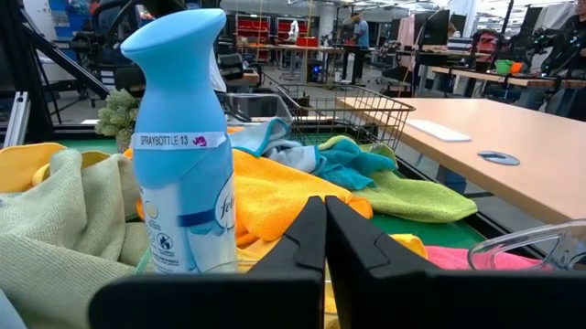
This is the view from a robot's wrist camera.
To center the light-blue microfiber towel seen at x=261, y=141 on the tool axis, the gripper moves 5.3 centimeters left and 5.6 centimeters down.
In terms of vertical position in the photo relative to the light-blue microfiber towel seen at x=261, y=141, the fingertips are further down.
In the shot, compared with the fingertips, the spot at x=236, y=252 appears lower.
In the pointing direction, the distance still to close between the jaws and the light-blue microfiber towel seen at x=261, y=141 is 29.3 centimeters.
